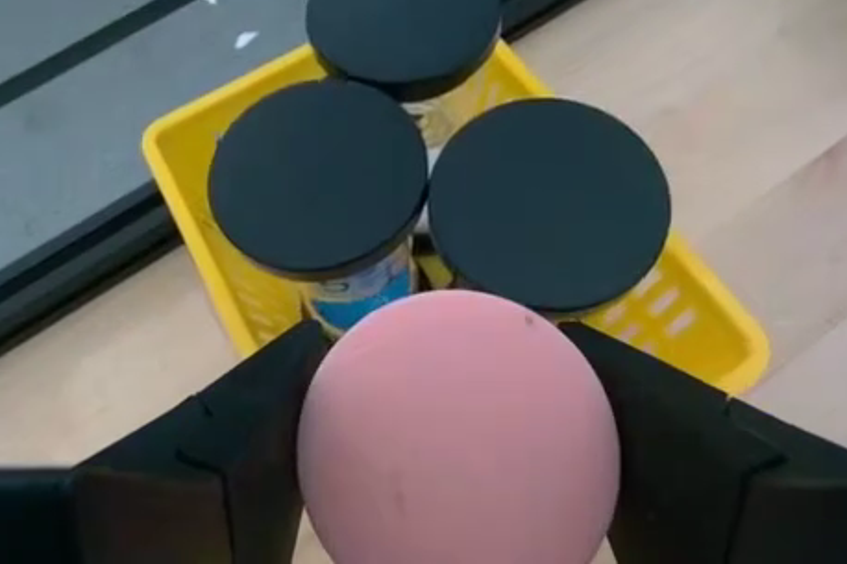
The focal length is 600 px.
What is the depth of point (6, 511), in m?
0.036
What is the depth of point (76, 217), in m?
1.180
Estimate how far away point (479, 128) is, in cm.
12.0
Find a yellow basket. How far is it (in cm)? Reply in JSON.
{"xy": [679, 315], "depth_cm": 15.5}
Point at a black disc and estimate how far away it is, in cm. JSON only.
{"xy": [548, 178], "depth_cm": 11.3}
